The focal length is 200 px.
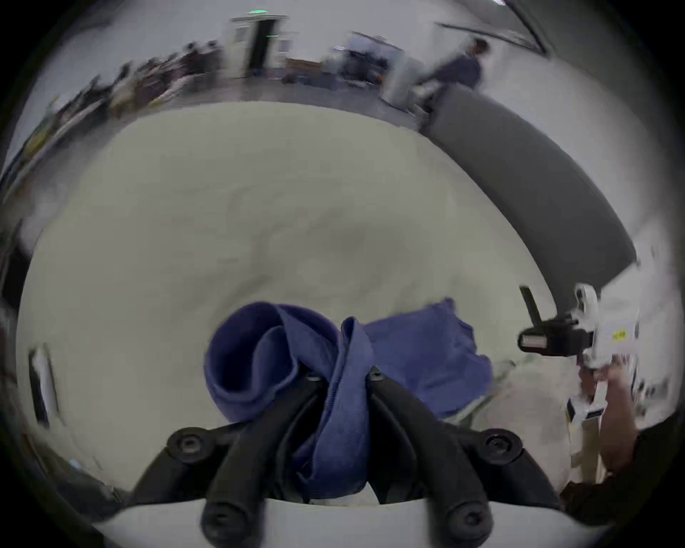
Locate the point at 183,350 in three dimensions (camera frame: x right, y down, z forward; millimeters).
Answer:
(-217, 103, 209)

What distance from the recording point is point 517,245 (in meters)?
0.662

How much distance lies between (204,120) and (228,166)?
1.653 feet

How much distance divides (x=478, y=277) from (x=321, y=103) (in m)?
4.093

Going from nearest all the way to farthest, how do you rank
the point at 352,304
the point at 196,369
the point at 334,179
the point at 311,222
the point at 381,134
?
1. the point at 196,369
2. the point at 352,304
3. the point at 311,222
4. the point at 334,179
5. the point at 381,134

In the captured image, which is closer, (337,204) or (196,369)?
(196,369)

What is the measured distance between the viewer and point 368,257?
38.0 cm

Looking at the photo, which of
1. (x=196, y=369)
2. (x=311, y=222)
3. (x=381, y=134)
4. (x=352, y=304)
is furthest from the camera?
(x=381, y=134)

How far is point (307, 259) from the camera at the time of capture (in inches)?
13.38

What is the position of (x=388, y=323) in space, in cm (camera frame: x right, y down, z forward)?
(7.2, 7.6, 30.9)

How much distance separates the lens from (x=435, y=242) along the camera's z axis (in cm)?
46.8

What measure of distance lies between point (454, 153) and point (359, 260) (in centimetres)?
121.0

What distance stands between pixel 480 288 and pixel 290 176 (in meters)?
0.547

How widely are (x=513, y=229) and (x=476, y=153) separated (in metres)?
0.506

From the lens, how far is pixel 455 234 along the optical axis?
0.520 m

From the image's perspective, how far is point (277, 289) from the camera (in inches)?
11.71

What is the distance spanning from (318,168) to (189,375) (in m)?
0.538

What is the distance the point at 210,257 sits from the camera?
0.289 metres

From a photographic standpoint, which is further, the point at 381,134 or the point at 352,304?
the point at 381,134

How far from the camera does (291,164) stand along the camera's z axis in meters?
0.481

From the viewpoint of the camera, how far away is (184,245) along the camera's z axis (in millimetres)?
284

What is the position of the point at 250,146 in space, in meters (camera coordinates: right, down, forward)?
(-0.279, -0.389, 0.494)
